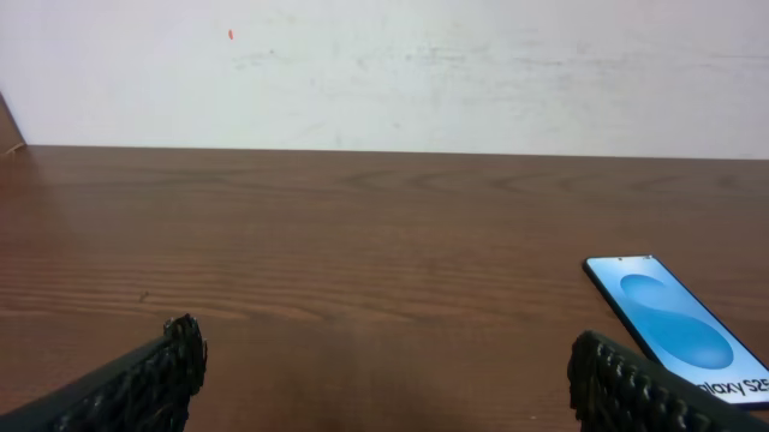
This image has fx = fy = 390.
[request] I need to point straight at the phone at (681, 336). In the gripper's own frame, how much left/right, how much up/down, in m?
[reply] It's 0.230 metres to the right and 0.144 metres down.
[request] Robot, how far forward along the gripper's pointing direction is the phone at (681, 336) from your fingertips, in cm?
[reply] 15.9 centimetres or so.
